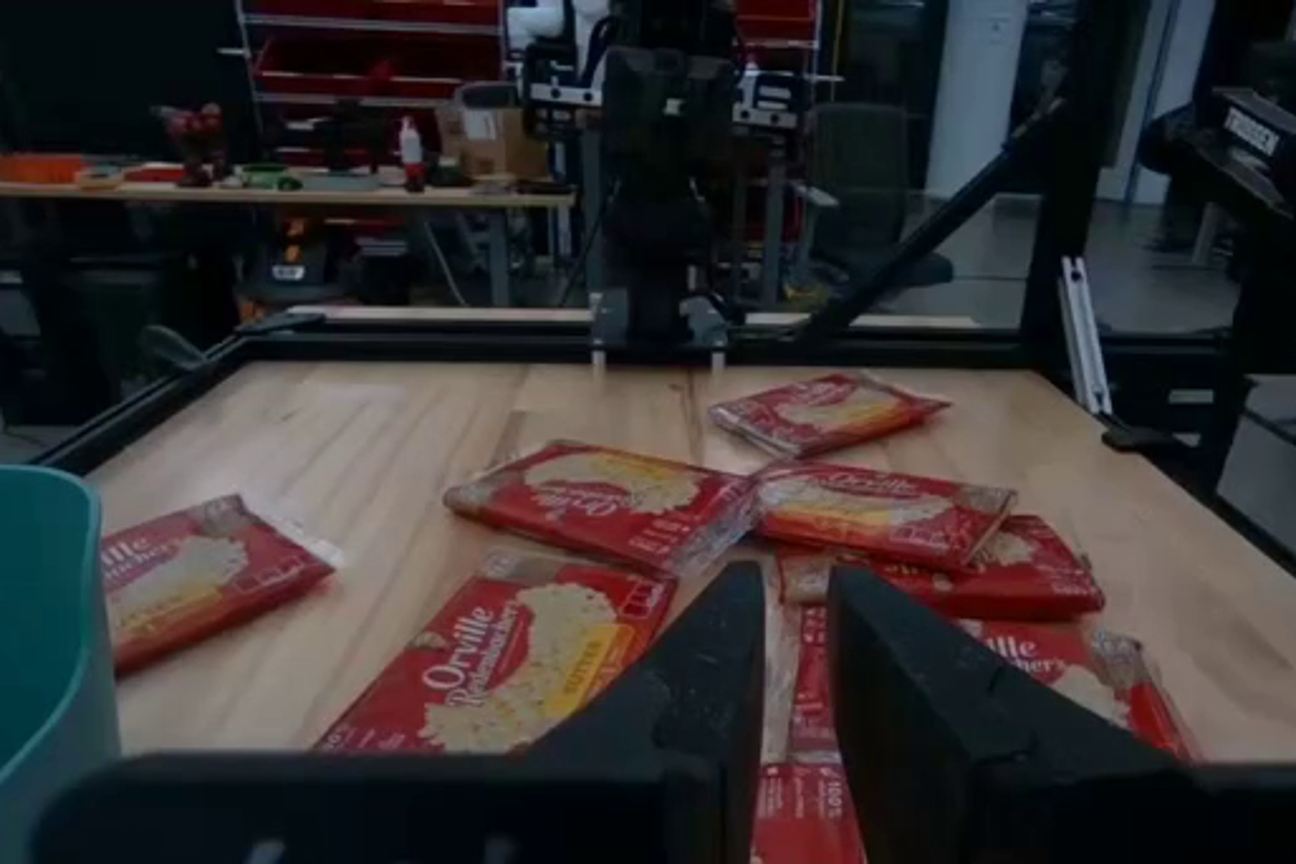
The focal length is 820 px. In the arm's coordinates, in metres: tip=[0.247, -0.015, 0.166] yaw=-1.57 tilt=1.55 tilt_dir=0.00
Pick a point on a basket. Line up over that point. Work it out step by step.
Basket: at (16, 685)
Spot straight below the gripper: below the picture
Error right in the picture ≈ -0.259 m
Error up in the picture ≈ 0.141 m
Picture right, in the arm's axes = (cos(yaw), sin(yaw)) = (cos(-1.57), sin(-1.57)) = (0.001, -1.000)
Picture up, in the arm's axes = (-sin(yaw), cos(yaw)) = (1.000, 0.001)
Move = error right × picture right + error up × picture up = -0.259 × (0.001, -1.000) + 0.141 × (1.000, 0.001) = (0.141, 0.259) m
Goal = tip + move = (0.247, -0.015) + (0.141, 0.259) = (0.388, 0.244) m
Length of the move = √(0.141² + 0.259²) = 0.295 m
Lined up already (within 0.02 m)? 0.295 ≥ 0.02, so no
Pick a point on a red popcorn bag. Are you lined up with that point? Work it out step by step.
Red popcorn bag: at (658, 514)
Spot straight below the gripper: below the picture
Error right in the picture ≈ -0.050 m
Error up in the picture ≈ 0.330 m
Picture right, in the arm's axes = (cos(yaw), sin(yaw)) = (cos(-1.57), sin(-1.57)) = (0.001, -1.000)
Picture up, in the arm's axes = (-sin(yaw), cos(yaw)) = (1.000, 0.001)
Move = error right × picture right + error up × picture up = -0.050 × (0.001, -1.000) + 0.330 × (1.000, 0.001) = (0.330, 0.050) m
Goal = tip + move = (0.247, -0.015) + (0.330, 0.050) = (0.577, 0.035) m
Length of the move = √(0.330² + 0.050²) = 0.334 m
Lined up (within 0.02 m)? 0.334 ≥ 0.02, so no
